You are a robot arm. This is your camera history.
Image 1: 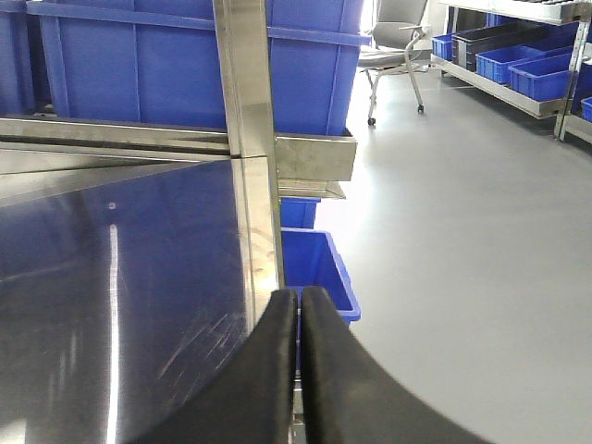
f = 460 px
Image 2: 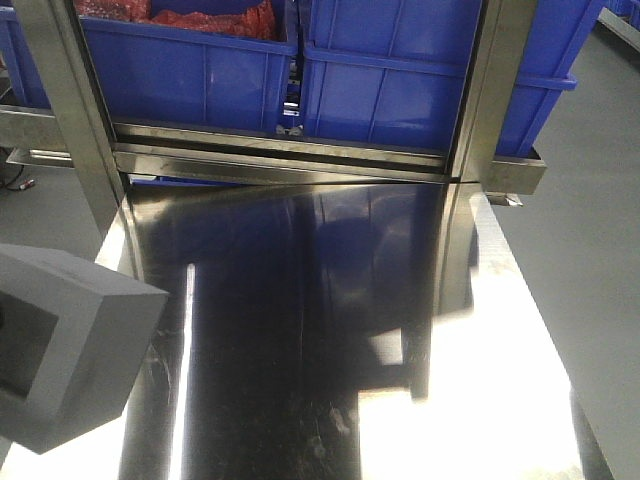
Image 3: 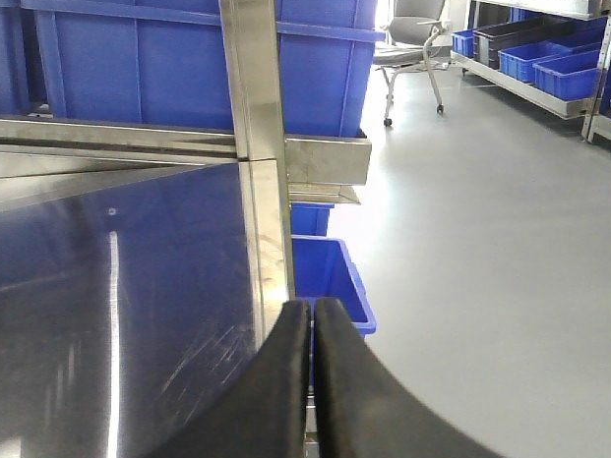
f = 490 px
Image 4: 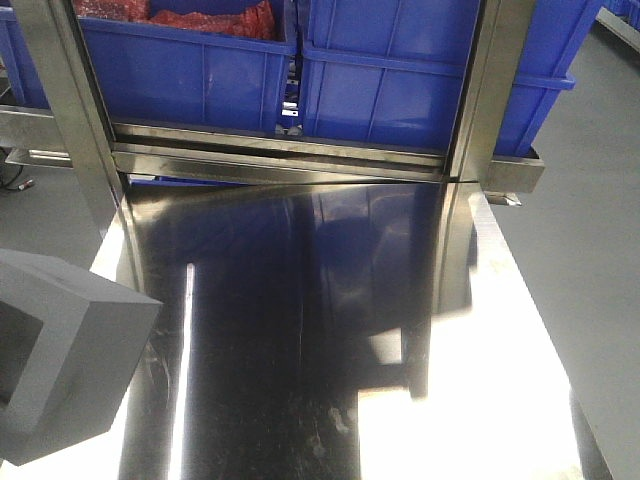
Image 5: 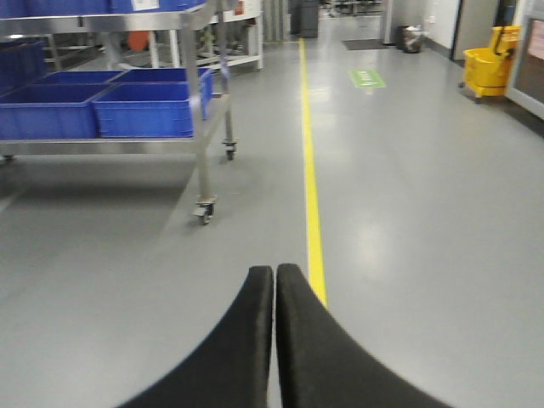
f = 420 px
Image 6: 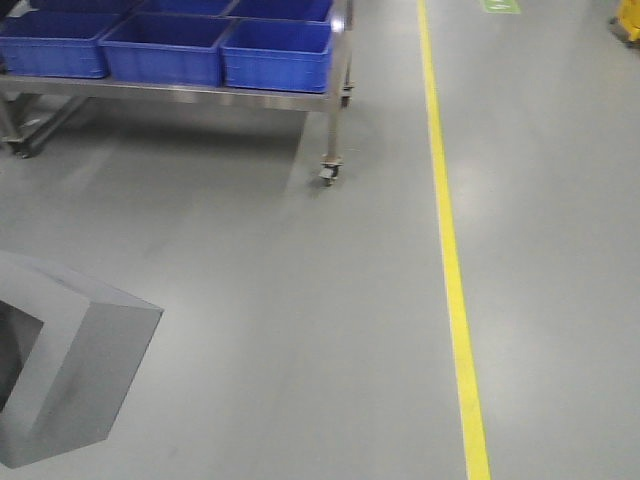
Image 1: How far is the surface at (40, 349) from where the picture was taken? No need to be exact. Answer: The scene depth at the surface at (40, 349) is 0.3 metres.
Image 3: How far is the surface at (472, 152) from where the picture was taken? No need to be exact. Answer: The camera is separated from the surface at (472, 152) by 2.8 metres.
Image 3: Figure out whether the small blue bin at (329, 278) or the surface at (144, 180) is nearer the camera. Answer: Of the surface at (144, 180) and the small blue bin at (329, 278), the camera is closer to the surface at (144, 180).
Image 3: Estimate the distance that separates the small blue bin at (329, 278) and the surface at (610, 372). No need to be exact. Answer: Measured in 3D, the distance from the small blue bin at (329, 278) to the surface at (610, 372) is 0.8 metres.
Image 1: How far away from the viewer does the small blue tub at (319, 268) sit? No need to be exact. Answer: The distance between the lens and the small blue tub at (319, 268) is 1.3 metres.
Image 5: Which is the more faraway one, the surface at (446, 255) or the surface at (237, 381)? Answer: Given the surface at (446, 255) and the surface at (237, 381), the farther one from the lens is the surface at (446, 255).
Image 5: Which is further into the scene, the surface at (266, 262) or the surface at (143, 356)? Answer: Depth comparison of the surface at (266, 262) and the surface at (143, 356): the farther is the surface at (266, 262).
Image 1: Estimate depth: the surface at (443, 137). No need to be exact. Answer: The surface at (443, 137) is at a depth of 3.1 metres.
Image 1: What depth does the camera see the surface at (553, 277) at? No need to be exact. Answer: Seen from the camera, the surface at (553, 277) lies at a depth of 1.7 metres.
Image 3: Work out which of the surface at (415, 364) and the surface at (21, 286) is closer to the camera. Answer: Between the surface at (415, 364) and the surface at (21, 286), the one more in the foreground is the surface at (21, 286).
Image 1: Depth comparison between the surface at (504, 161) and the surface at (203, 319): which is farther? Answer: Given the surface at (504, 161) and the surface at (203, 319), the farther one from the lens is the surface at (504, 161).
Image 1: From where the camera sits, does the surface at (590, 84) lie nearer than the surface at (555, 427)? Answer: no
